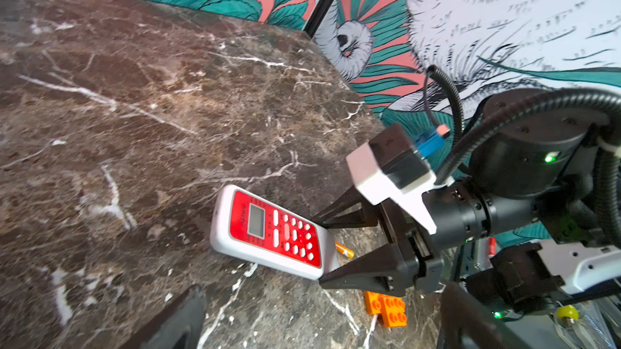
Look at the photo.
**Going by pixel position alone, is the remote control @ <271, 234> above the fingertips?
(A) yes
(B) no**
A

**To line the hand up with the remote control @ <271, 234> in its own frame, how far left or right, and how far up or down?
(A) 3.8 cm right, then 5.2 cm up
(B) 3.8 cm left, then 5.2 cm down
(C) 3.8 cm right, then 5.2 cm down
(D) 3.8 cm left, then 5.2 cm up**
B

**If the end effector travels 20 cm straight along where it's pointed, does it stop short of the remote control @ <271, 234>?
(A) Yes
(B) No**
B

